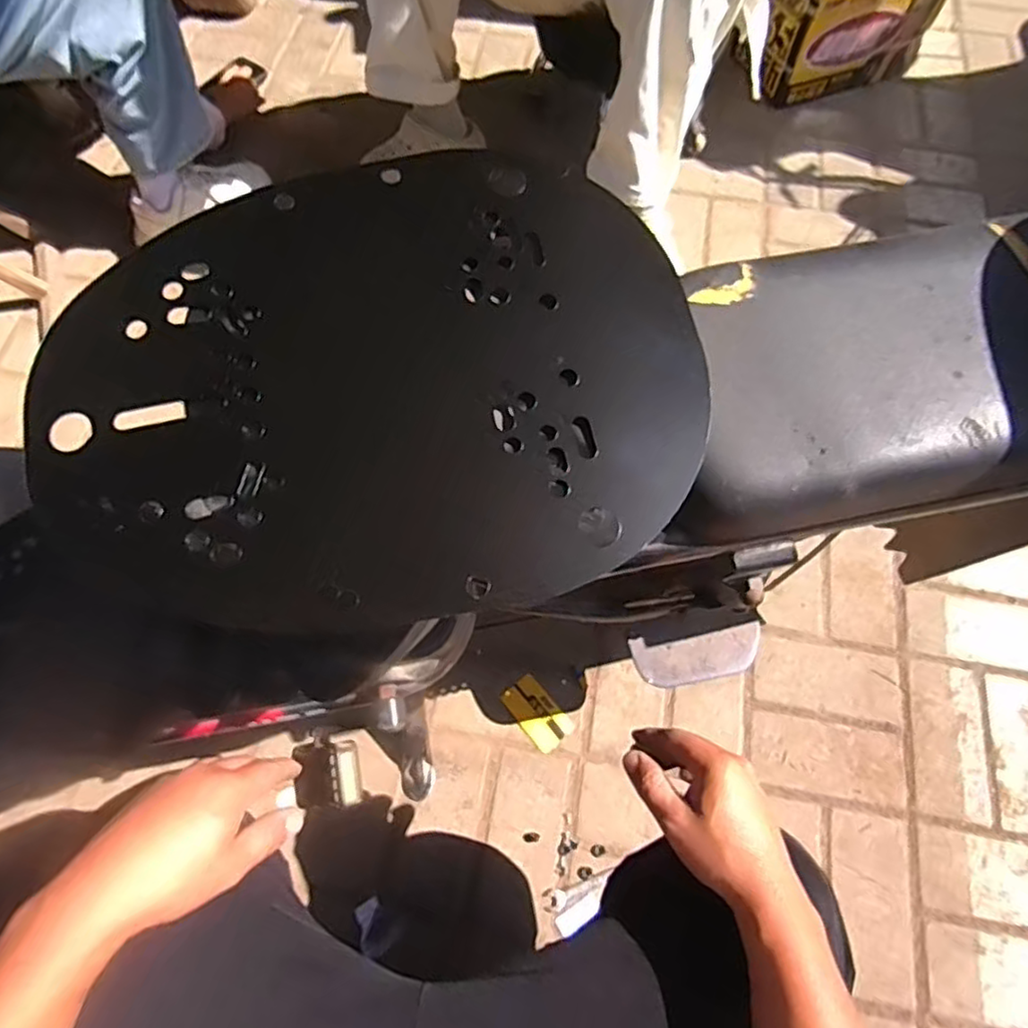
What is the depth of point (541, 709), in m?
0.810
